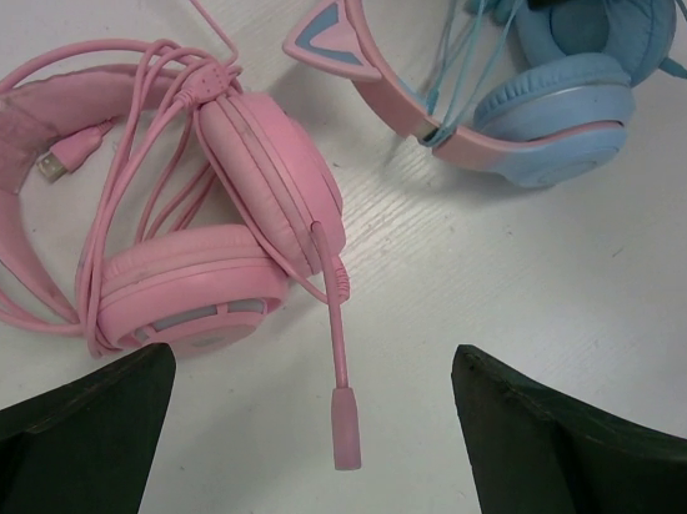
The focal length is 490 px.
Fingertips to the all-pink headphones near <189, 288>, what's the distance? Answer in a sentence.
Distance is 9.4 centimeters.
Would moving the gripper 30 centimeters in its pointing direction leave it still before the cat ear?
No
how far sideways is the cat ear from the tool tip
Answer in a sentence.
My estimate is 0.3 centimeters right.
